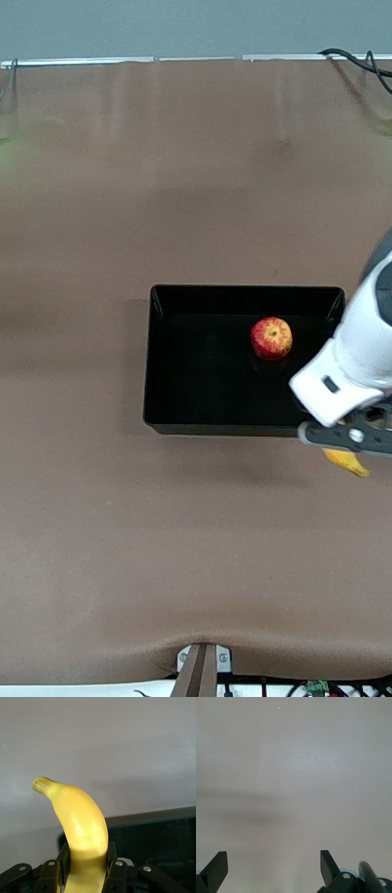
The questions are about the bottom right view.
Q1. Estimate the real-world distance between the point at x=315, y=729 and the point at x=232, y=728.
A1. Roughly 0.305 m.

Q2. how about the point at x=292, y=731, is it farther than 0.96 m from the camera
Reply YES or NO.
A2. NO

Q3. If you measured from the camera, would the point at x=256, y=705 or the point at x=261, y=867 be closer?
A3. The point at x=256, y=705.

